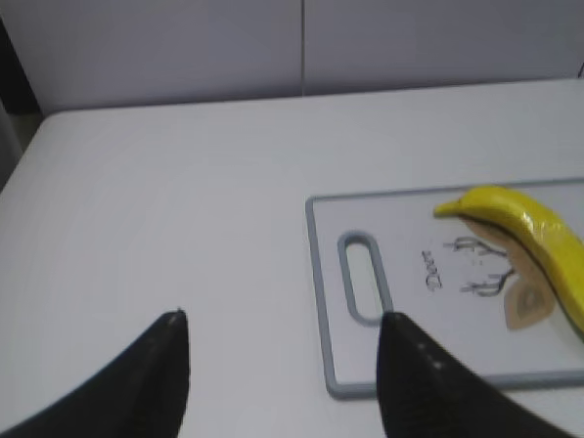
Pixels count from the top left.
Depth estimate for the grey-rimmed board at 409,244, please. 49.0cm
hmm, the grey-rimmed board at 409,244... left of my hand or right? Right
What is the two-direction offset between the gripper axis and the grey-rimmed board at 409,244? 13.4cm to the right, 12.2cm down
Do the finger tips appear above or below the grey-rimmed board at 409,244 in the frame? Below
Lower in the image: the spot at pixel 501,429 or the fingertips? The spot at pixel 501,429
